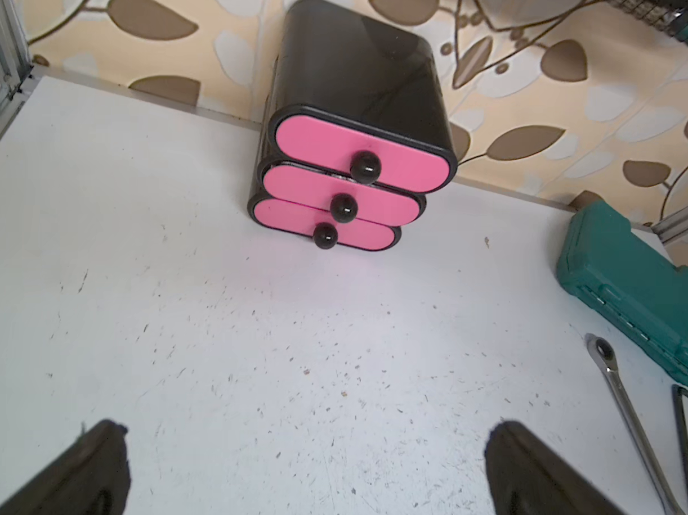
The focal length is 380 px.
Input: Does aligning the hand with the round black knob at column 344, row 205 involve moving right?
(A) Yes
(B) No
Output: (A)
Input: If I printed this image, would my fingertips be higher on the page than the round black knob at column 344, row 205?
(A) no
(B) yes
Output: (A)
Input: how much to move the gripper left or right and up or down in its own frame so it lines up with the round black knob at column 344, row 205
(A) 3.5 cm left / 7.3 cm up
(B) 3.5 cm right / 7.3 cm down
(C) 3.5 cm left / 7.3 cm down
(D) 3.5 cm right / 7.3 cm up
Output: (B)
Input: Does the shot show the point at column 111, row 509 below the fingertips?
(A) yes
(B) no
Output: (A)
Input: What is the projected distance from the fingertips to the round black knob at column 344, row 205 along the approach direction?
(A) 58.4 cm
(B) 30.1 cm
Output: (B)
